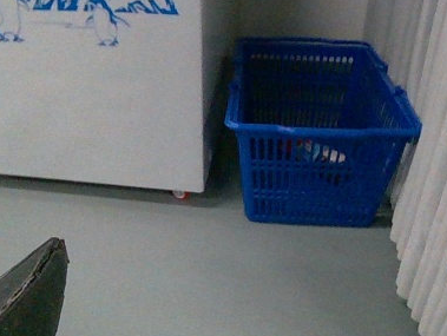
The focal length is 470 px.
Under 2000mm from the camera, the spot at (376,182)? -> Yes.
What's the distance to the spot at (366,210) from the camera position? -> 924mm.
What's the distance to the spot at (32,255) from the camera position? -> 93mm.
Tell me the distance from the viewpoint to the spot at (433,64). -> 696mm.
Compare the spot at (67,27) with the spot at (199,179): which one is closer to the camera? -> The spot at (67,27).
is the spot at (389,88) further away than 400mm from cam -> Yes.
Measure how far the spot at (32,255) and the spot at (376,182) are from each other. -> 851mm.
